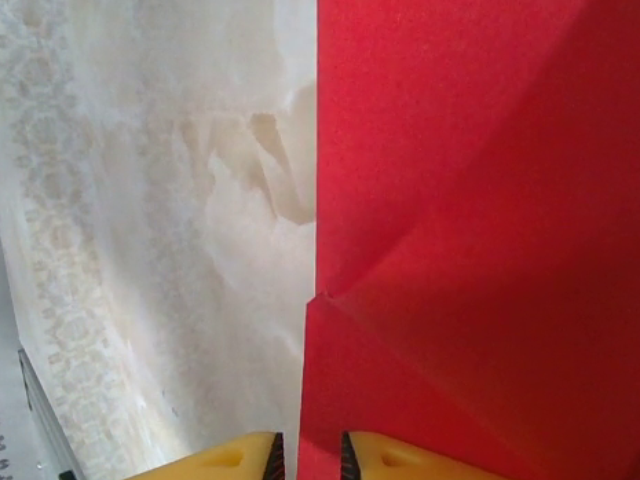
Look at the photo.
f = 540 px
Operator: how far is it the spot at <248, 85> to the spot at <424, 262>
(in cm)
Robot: 5.6 centimeters
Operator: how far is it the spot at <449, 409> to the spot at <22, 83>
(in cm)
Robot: 30.7 centimeters
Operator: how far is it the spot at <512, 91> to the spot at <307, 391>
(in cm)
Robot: 6.8 centimeters
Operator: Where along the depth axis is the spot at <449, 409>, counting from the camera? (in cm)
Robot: 7.6 centimeters
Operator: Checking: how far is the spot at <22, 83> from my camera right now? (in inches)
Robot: 11.7 inches
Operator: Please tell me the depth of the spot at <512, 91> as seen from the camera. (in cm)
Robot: 6.2 centimeters
